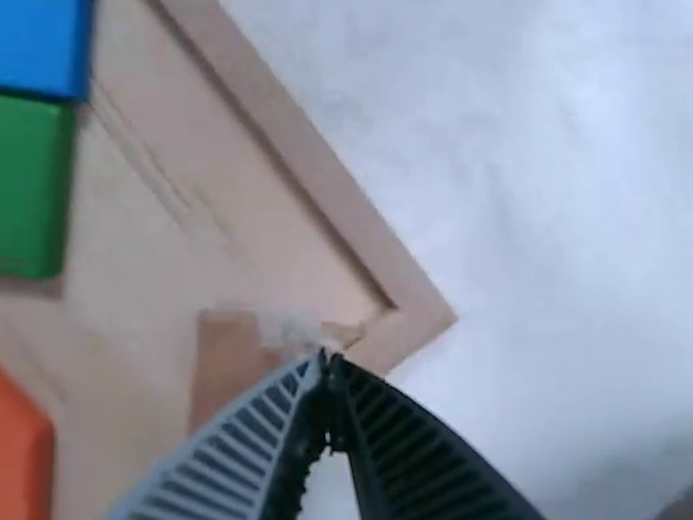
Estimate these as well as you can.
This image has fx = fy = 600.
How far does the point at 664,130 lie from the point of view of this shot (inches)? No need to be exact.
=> The depth is 6 inches.
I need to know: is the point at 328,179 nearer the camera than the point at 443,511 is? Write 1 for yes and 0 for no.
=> 0
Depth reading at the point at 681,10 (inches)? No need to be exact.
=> Its depth is about 5 inches.
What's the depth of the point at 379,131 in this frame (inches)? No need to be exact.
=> 6 inches or so.
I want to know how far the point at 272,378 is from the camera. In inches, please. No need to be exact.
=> 4 inches from the camera.
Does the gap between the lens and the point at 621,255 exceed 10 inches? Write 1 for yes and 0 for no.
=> 0
